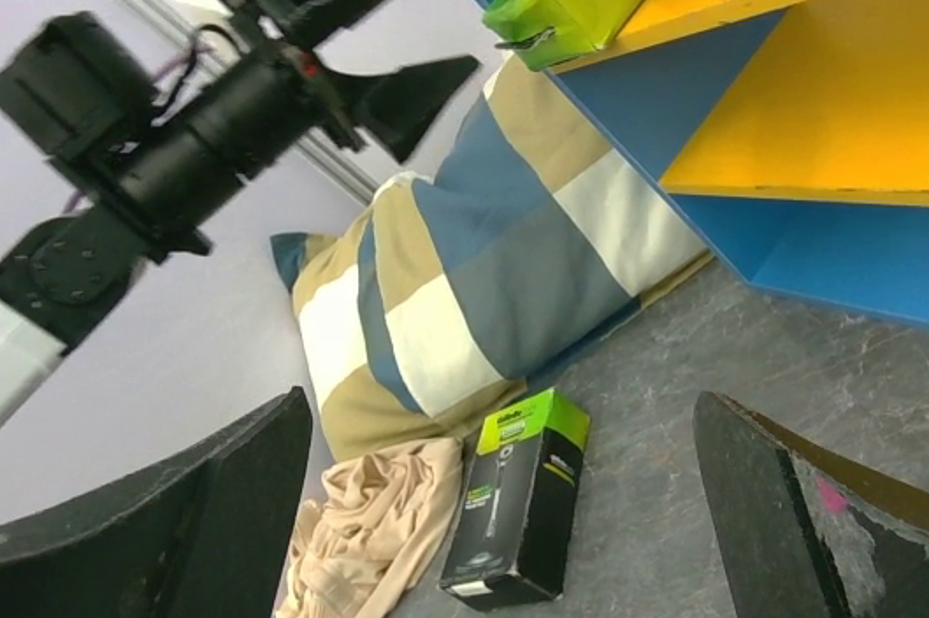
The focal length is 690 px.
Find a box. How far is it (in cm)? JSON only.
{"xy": [506, 559], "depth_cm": 54.3}
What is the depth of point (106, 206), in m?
0.367
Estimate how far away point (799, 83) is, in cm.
47.4
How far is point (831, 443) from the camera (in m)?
0.455
